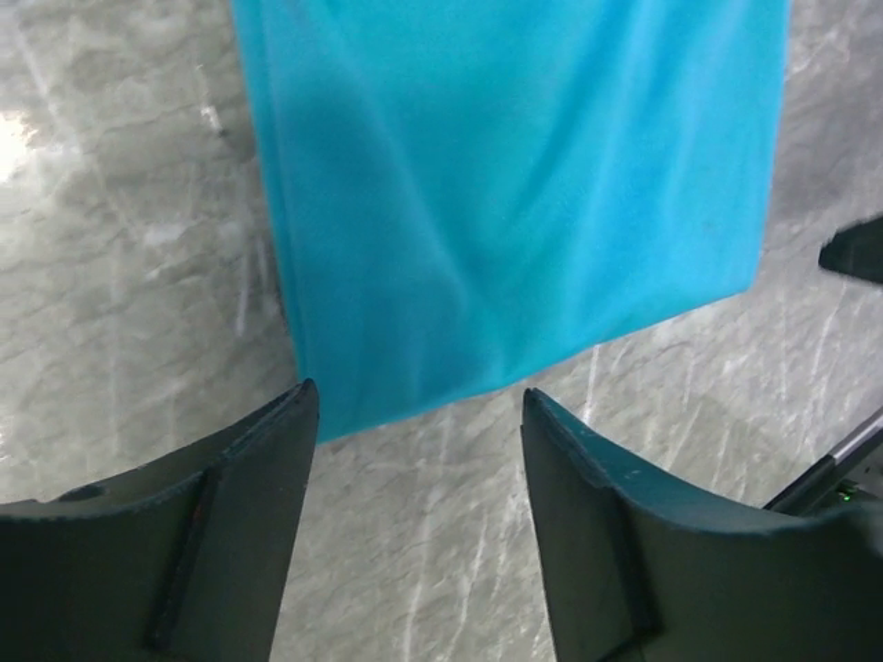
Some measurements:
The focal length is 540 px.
viewer distance to the teal cloth seen at (511, 182) ... 7.3 in
L/R offset to the teal cloth seen at (511, 182) ... right: 1.2 in
